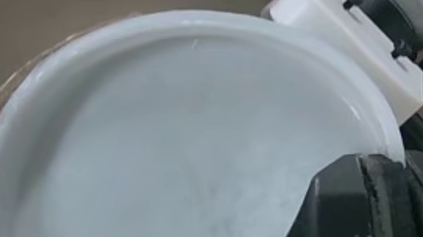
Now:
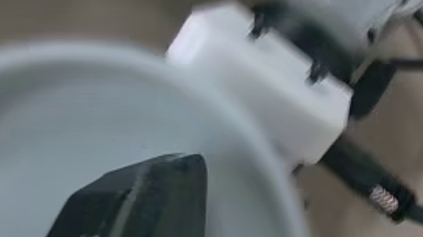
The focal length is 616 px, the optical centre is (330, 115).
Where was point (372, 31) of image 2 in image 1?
out of view
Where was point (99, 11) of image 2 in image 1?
out of view
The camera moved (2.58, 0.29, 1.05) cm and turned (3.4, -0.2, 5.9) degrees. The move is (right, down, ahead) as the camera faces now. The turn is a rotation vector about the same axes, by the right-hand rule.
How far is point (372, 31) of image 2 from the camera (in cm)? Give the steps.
Match in image 1: out of view, so can't triangulate
Depth by eye ~ 21.5 cm
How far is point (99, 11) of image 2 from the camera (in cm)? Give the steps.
Match in image 1: out of view, so can't triangulate
Depth by eye ~ 25.6 cm
